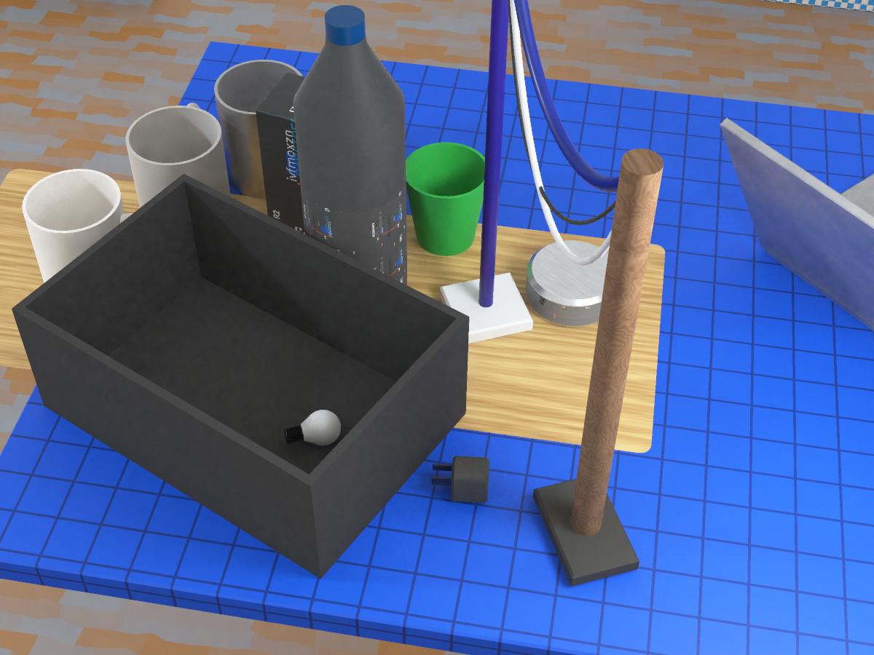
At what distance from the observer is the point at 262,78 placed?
129.8cm

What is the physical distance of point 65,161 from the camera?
8.906ft

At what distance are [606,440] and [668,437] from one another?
0.19 m

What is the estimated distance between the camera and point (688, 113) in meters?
1.40

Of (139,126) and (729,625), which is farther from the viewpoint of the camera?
(139,126)

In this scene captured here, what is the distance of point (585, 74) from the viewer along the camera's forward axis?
115.53 inches

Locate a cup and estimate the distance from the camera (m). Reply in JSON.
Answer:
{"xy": [445, 177], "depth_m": 1.255}

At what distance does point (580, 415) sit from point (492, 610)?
205 mm

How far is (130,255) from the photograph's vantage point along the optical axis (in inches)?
43.99

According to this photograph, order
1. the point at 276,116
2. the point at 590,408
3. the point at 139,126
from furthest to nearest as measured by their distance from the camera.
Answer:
the point at 139,126
the point at 276,116
the point at 590,408

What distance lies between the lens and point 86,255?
1073 mm

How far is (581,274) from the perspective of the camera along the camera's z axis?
1183 millimetres

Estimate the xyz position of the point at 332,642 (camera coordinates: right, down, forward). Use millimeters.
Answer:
(-156, 472, 1959)

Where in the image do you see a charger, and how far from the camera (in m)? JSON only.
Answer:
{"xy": [466, 478], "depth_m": 1.029}

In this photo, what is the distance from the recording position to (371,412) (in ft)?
3.16

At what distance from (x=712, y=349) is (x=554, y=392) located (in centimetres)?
15.3

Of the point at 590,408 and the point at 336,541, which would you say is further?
the point at 336,541

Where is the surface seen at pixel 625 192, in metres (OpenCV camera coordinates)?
(0.110, -0.079, 0.763)

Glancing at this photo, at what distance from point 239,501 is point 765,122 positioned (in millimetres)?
725
